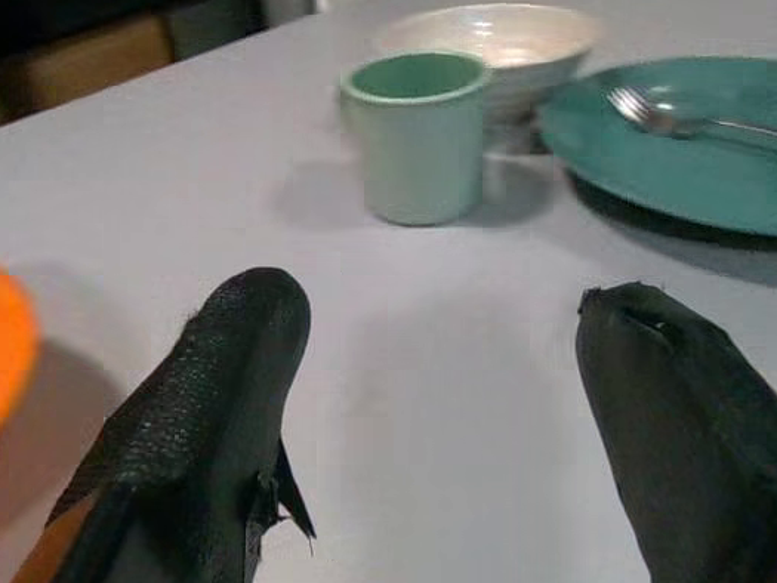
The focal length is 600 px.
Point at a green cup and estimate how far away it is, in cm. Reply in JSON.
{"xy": [412, 107], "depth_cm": 30.2}
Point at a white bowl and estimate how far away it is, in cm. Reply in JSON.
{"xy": [533, 45], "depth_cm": 47.8}
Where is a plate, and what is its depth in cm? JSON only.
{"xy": [721, 178], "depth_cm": 35.0}
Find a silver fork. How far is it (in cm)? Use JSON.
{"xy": [656, 122], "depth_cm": 40.1}
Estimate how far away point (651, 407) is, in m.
0.08
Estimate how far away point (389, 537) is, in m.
0.20
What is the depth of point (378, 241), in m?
0.34
